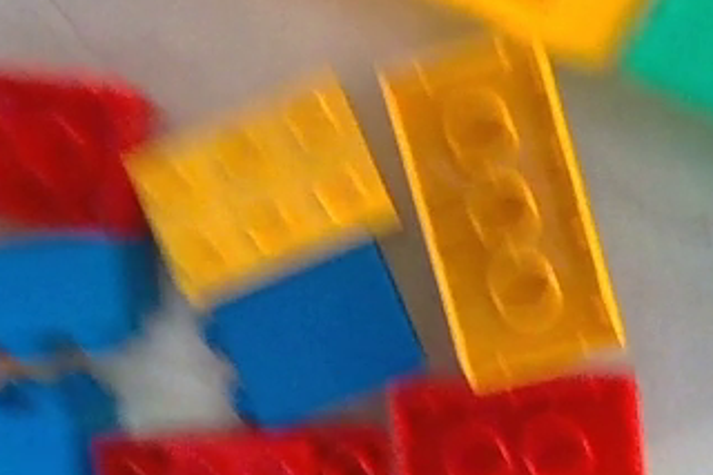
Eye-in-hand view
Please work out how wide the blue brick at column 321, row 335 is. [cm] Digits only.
3.8
